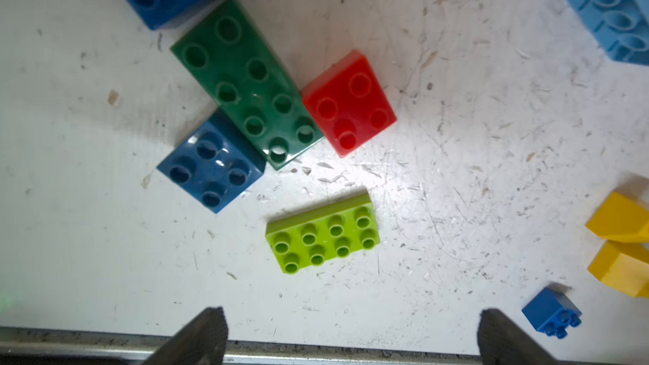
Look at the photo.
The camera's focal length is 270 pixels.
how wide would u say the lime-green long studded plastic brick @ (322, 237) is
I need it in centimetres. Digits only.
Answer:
3.3
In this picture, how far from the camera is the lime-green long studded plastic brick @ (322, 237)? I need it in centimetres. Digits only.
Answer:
15.7
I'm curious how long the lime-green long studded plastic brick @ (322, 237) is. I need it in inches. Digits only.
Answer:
2.4
